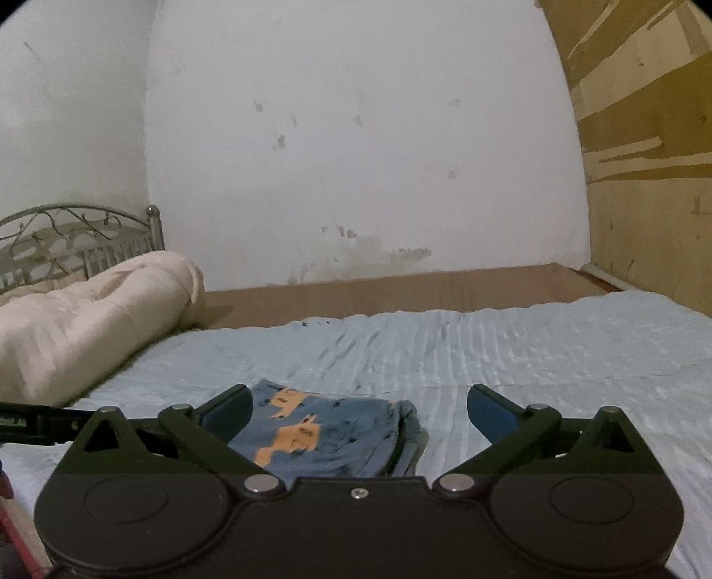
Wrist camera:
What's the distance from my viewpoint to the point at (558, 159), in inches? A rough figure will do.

45 inches.

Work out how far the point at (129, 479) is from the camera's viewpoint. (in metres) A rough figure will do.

0.05 metres.

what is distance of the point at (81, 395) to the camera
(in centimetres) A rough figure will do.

48 centimetres.

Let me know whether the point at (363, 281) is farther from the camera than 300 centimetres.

No.

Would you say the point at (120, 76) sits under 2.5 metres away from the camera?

Yes.

